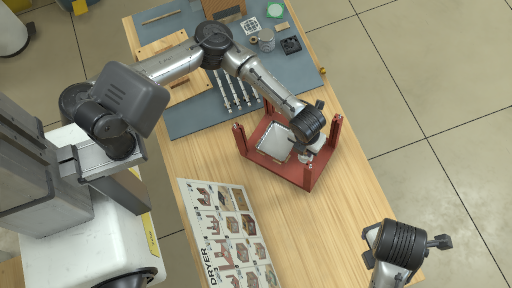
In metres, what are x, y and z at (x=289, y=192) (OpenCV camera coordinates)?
(0.102, 0.148, 1.385)

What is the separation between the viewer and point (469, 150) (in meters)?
2.23

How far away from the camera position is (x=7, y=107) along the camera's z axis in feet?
1.95

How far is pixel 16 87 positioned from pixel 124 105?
2.33 m

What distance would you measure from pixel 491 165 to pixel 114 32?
217.3 cm

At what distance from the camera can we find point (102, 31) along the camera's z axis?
2690 mm

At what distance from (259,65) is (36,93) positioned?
6.176 ft

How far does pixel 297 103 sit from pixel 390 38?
1577 millimetres

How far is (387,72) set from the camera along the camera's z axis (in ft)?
7.96

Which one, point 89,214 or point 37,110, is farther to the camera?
point 37,110

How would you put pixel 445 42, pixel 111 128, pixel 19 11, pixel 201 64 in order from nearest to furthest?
pixel 111 128 → pixel 201 64 → pixel 445 42 → pixel 19 11

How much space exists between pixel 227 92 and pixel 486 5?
1810 mm

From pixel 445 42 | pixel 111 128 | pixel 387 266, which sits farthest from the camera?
pixel 445 42

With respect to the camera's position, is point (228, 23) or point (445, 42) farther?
point (445, 42)

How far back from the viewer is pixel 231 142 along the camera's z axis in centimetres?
146.3

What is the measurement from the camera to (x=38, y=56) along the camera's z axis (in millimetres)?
2663

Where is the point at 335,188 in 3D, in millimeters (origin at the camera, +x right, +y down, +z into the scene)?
(242, 135, 1377)

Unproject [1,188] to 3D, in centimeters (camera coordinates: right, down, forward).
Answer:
(-31.6, 5.5, 56.3)

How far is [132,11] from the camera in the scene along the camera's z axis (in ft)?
8.94

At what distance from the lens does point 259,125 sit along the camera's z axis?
144.9 cm

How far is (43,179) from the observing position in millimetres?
625

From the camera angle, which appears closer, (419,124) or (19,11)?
(419,124)

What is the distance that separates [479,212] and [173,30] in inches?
62.96
